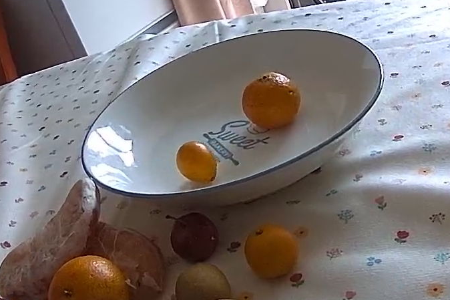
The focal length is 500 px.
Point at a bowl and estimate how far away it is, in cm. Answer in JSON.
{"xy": [189, 99], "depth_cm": 40.0}
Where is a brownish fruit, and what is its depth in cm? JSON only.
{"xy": [193, 238], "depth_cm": 26.6}
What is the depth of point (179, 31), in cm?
59.1
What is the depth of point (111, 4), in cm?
117.3
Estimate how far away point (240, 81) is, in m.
0.396
